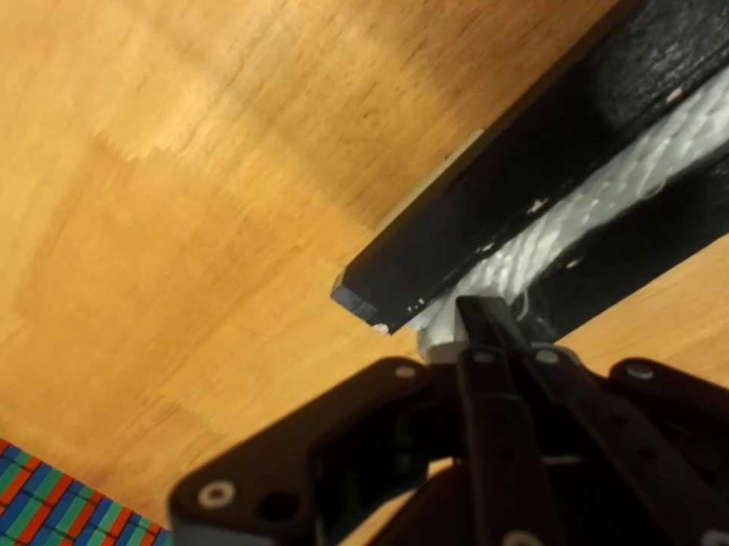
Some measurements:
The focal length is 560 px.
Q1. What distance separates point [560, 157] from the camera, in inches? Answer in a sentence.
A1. Looking through the camera, point [560, 157] is about 5.8 inches away.

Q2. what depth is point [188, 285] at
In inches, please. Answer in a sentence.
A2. Point [188, 285] has a depth from the camera of 11.2 inches.

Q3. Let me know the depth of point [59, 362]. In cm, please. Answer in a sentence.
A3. In camera coordinates, point [59, 362] has a depth of 34.1 centimeters.

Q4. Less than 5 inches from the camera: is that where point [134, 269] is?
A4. no

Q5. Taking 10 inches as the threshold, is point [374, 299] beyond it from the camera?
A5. no

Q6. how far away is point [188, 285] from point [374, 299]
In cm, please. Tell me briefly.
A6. Straight-line distance, point [374, 299] to point [188, 285]: 13.2 centimeters.

